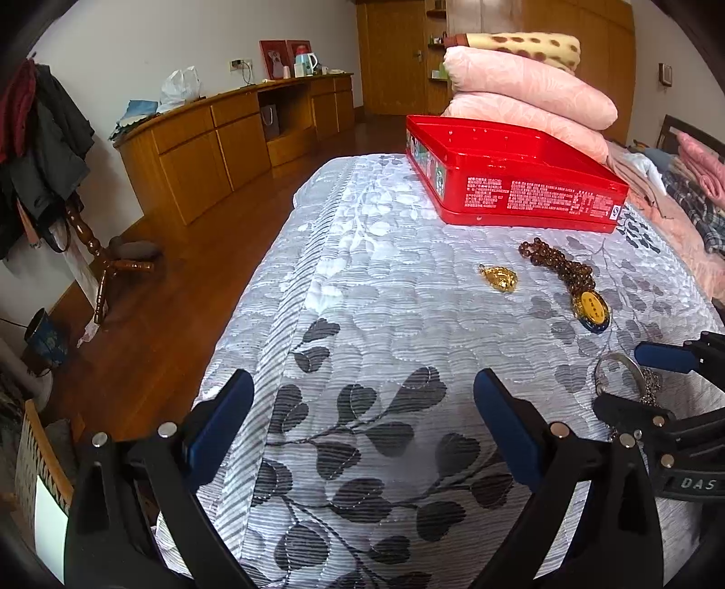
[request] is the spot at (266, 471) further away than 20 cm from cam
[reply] nope
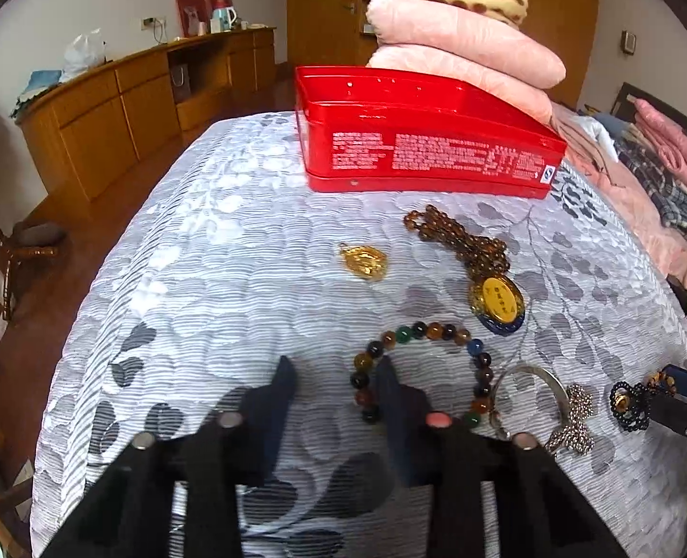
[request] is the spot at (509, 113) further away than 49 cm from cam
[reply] nope
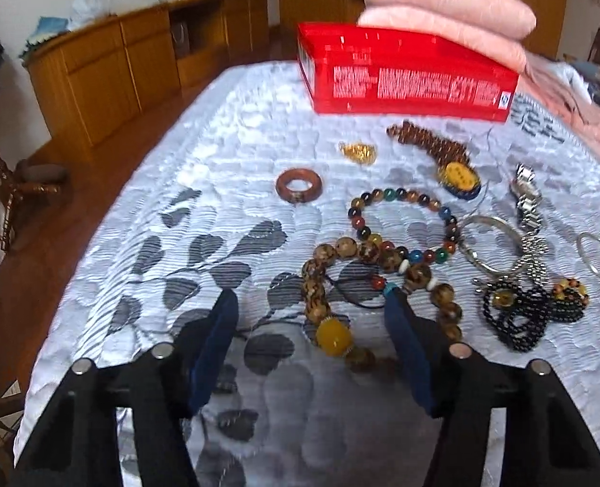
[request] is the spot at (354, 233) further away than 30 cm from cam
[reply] nope
